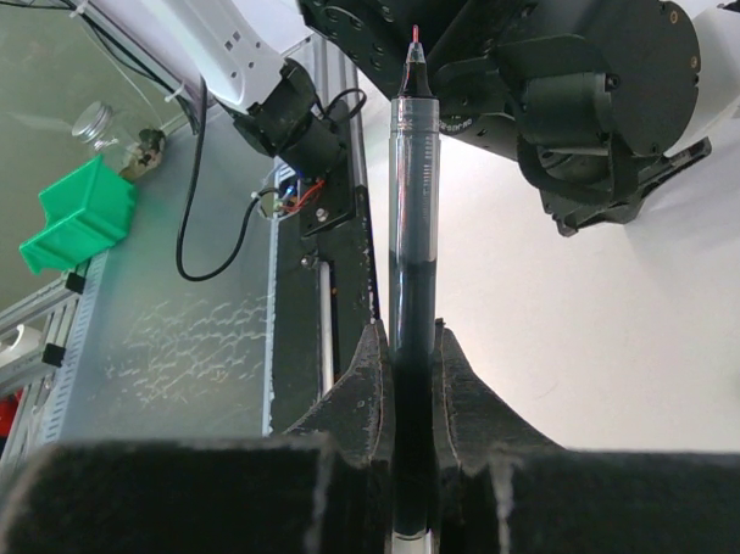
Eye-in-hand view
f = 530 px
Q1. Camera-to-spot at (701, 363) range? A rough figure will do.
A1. 314mm

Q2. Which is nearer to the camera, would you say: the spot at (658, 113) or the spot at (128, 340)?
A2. the spot at (658, 113)

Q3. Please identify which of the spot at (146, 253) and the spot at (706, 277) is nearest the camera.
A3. the spot at (706, 277)

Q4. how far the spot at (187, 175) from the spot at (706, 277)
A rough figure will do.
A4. 725mm

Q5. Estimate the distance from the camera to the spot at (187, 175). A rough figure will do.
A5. 832mm

